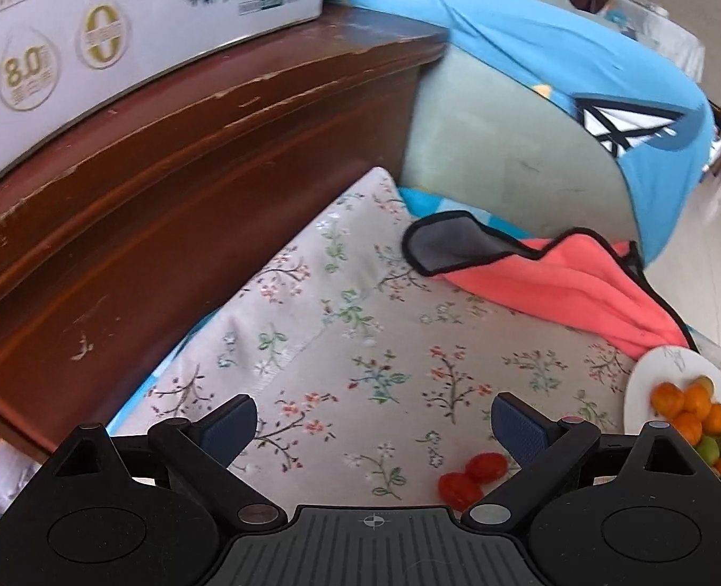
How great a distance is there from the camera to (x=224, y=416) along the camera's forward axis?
0.365ft

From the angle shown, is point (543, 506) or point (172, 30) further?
point (172, 30)

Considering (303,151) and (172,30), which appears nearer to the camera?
(172,30)

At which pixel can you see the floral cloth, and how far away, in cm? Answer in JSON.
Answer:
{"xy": [375, 340], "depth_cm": 28.8}

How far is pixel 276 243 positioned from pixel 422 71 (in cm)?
25.1

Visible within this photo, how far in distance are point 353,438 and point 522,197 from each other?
0.31 m

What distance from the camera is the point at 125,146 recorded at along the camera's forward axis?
0.426 ft

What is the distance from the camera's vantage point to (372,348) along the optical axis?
283 mm

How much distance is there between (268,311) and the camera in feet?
0.87

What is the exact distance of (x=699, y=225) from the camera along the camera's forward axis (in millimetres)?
1171

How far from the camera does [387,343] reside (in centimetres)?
28.7

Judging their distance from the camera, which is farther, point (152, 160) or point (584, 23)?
point (584, 23)

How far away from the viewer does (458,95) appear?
0.37 meters

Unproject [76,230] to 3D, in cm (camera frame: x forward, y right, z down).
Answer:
(12.7, -11.3, -2.5)

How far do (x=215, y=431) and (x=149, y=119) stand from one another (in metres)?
0.13

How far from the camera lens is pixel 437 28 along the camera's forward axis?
0.32 m

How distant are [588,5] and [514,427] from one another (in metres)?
2.10

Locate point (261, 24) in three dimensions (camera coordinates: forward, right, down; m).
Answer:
(0.221, -0.069, -0.184)
